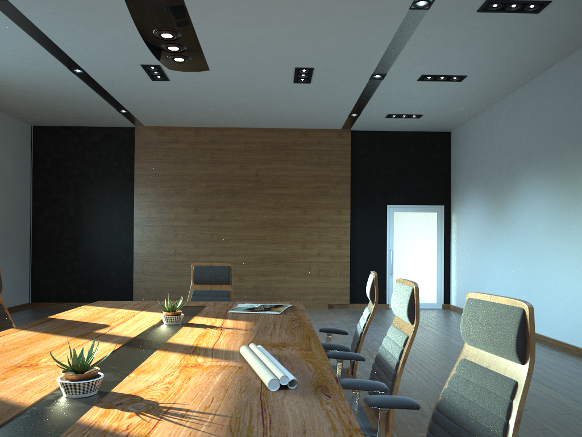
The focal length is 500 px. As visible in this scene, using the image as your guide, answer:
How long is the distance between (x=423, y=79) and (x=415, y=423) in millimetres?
5239

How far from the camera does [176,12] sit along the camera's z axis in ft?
9.00

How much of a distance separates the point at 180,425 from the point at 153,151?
31.3ft

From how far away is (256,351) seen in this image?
2.14 metres

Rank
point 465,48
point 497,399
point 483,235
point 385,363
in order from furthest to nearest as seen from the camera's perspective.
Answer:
point 483,235 → point 465,48 → point 385,363 → point 497,399

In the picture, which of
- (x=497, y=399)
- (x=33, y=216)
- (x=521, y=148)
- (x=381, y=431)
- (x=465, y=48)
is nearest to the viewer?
(x=497, y=399)

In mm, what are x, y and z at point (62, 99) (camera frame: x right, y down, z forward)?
(-3817, -2381, 8421)

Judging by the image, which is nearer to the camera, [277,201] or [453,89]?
[453,89]

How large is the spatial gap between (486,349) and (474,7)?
4424 millimetres

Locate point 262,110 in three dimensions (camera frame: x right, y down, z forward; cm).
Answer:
(-50, -235, 904)

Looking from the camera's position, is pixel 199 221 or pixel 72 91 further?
pixel 199 221

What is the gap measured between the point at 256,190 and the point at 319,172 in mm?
1357

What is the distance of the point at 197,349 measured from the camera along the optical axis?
2400 mm

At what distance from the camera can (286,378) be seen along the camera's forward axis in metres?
1.74

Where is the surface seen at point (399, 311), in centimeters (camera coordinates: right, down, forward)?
(56, 36, 260)

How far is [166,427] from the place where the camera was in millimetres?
1377

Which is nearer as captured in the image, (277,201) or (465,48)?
(465,48)

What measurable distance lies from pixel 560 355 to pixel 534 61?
12.3 feet

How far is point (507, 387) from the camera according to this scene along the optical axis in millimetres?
1651

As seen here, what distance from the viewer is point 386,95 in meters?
8.09

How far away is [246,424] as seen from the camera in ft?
4.59

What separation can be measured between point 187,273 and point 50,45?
205 inches

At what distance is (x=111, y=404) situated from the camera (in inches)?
61.8
